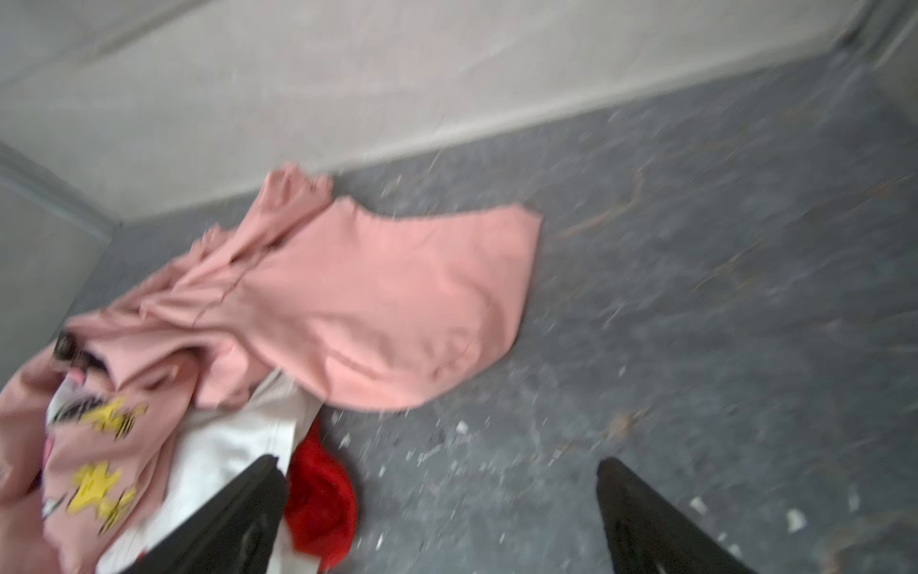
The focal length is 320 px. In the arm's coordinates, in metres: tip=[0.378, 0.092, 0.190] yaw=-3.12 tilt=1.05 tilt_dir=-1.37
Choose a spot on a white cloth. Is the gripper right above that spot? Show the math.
White cloth: at (221, 439)
Where the gripper would land: (509, 487)
Error right in the picture ≈ -0.210 m
Error up in the picture ≈ 0.033 m
Picture right, in the arm's axes = (cos(yaw), sin(yaw)) = (cos(-3.12), sin(-3.12)) = (-1.000, -0.022)
Picture up, in the arm's axes = (-sin(yaw), cos(yaw)) = (0.022, -1.000)
Move = error right × picture right + error up × picture up = -0.210 × (-1.000, -0.022) + 0.033 × (0.022, -1.000) = (0.211, -0.028) m
Goal = tip + move = (0.378, 0.092) + (0.211, -0.028) = (0.589, 0.064) m
Distance to move = √(0.211² + (-0.028)²) = 0.213 m
Lined up (within 0.02 m)? 0.213 ≥ 0.02, so no
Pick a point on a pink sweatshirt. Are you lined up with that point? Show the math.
Pink sweatshirt: at (380, 305)
Where the gripper would land: (509, 487)
Error right in the picture ≈ -0.112 m
Error up in the picture ≈ 0.154 m
Picture right, in the arm's axes = (cos(yaw), sin(yaw)) = (cos(-3.12), sin(-3.12)) = (-1.000, -0.022)
Picture up, in the arm's axes = (-sin(yaw), cos(yaw)) = (0.022, -1.000)
Move = error right × picture right + error up × picture up = -0.112 × (-1.000, -0.022) + 0.154 × (0.022, -1.000) = (0.115, -0.152) m
Goal = tip + move = (0.378, 0.092) + (0.115, -0.152) = (0.493, -0.060) m
Distance to move = √(0.115² + (-0.152)²) = 0.191 m
Lined up (within 0.02 m)? 0.191 ≥ 0.02, so no
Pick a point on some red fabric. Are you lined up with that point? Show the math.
Red fabric: at (320, 513)
Where the gripper would land: (509, 487)
Error right in the picture ≈ -0.143 m
Error up in the picture ≈ -0.014 m
Picture right, in the arm's axes = (cos(yaw), sin(yaw)) = (cos(-3.12), sin(-3.12)) = (-1.000, -0.022)
Picture up, in the arm's axes = (-sin(yaw), cos(yaw)) = (0.022, -1.000)
Move = error right × picture right + error up × picture up = -0.143 × (-1.000, -0.022) + (-0.014) × (0.022, -1.000) = (0.143, 0.017) m
Goal = tip + move = (0.378, 0.092) + (0.143, 0.017) = (0.521, 0.109) m
Distance to move = √(0.143² + 0.017²) = 0.144 m
Lined up (within 0.02 m)? 0.144 ≥ 0.02, so no
